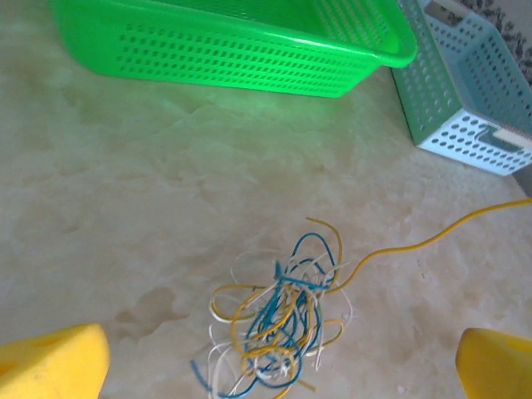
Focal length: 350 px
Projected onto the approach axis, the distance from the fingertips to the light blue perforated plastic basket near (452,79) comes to 38 centimeters.
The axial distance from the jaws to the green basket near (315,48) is 26 centimeters.
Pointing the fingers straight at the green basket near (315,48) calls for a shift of 3 centimeters to the right and 7 centimeters up.
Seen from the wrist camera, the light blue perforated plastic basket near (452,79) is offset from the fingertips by 20 centimeters to the right.
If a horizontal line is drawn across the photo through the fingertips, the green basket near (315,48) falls above it.
